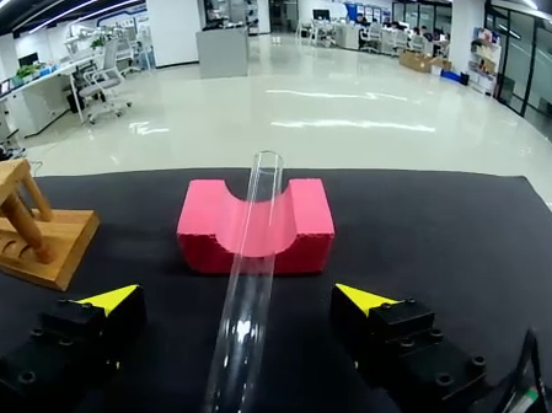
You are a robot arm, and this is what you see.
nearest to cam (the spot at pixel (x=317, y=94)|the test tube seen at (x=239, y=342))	the test tube seen at (x=239, y=342)
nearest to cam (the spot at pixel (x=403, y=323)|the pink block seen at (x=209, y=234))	the spot at pixel (x=403, y=323)
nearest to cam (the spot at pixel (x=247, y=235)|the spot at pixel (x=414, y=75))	the spot at pixel (x=247, y=235)
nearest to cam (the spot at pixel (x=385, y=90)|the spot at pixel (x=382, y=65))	the spot at pixel (x=385, y=90)
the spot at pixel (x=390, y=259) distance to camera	0.159 m
